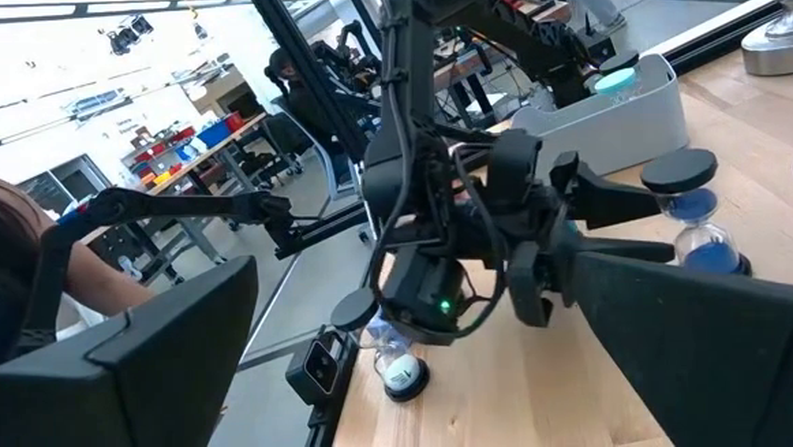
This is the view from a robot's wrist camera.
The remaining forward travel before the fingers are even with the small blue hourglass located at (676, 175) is 20.9 centimetres.
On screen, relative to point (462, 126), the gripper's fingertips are lower.
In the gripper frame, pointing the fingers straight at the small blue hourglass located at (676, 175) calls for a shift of 20.4 centimetres right and 4.0 centimetres down.
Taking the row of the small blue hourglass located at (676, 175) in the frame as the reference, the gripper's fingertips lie below it.
